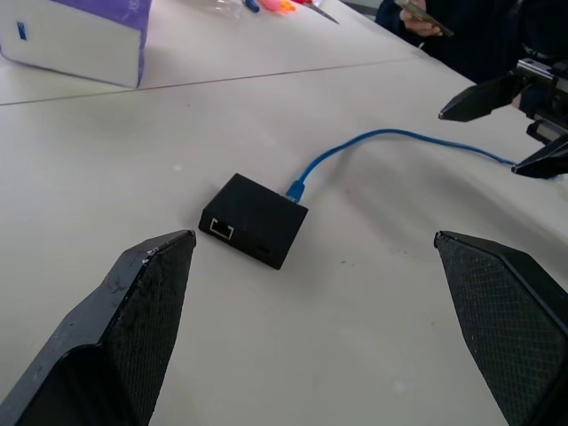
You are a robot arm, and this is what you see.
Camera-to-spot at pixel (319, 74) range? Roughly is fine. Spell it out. eighteen inches
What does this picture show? A small black device with a blue cable plugged into it sits on a white table, with the dark jaws of a gripper in the foreground.
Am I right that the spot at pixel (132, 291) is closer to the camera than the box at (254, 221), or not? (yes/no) yes
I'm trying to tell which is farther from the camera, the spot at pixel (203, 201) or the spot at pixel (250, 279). the spot at pixel (203, 201)
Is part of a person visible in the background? Yes, at the top right.
